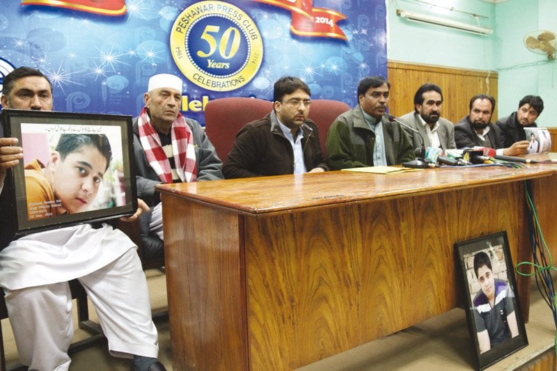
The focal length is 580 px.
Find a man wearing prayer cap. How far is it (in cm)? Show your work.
Position in the image: (168, 149)
Edges: (161, 253), (172, 75)
Span in pixels = √((172 - 161)² + (253 - 75)²) = 178 px
Real span ≈ 94.6 cm
Distance = focal length × real span / span in pixels = 580 × 94.6 / 178 = 308.2 cm
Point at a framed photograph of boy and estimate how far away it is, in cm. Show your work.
Position in the image: (491, 298)
Edges: (482, 237), (499, 359)
Span in pixels = √((499 - 482)² + (359 - 237)²) = 123 px
Real span ≈ 53.5 cm
Distance = focal length × real span / span in pixels = 580 × 53.5 / 123 = 252.3 cm
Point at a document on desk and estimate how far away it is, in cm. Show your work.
Position in the image: (382, 170)
Edges: (342, 170), (422, 169)
Span in pixels = √((422 - 342)² + (170 - 169)²) = 80 px
Real span ≈ 37.2 cm
Distance = focal length × real span / span in pixels = 580 × 37.2 / 80 = 269.7 cm
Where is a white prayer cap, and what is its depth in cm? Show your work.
Position in the image: (165, 82)
Edges: (149, 81), (181, 82)
Span in pixels = √((181 - 149)² + (82 - 81)²) = 32 px
Real span ≈ 17.5 cm
Distance = focal length × real span / span in pixels = 580 × 17.5 / 32 = 317.2 cm
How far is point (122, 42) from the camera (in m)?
4.17
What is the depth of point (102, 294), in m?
2.29
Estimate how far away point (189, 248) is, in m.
2.15
